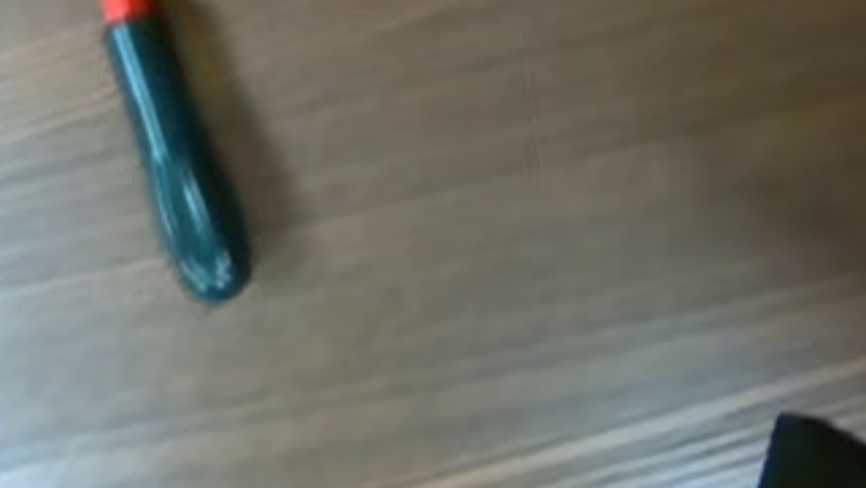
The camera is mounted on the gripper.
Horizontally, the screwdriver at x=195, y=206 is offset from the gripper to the left.
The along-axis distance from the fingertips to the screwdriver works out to 12.0 cm.
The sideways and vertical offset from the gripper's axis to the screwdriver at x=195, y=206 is 3.7 cm left and 3.6 cm down.
